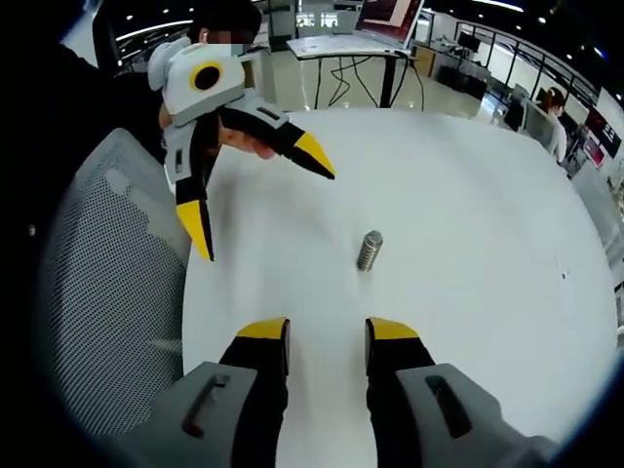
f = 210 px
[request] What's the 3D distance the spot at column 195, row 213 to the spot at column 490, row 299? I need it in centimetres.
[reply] 31 centimetres.
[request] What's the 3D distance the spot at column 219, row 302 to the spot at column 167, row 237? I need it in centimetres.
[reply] 12 centimetres.
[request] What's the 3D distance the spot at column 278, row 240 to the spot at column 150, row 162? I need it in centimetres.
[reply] 21 centimetres.
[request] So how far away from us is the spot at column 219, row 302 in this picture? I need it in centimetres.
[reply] 19 centimetres.
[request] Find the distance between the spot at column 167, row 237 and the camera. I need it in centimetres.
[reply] 22 centimetres.
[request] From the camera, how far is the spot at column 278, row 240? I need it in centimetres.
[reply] 23 centimetres.
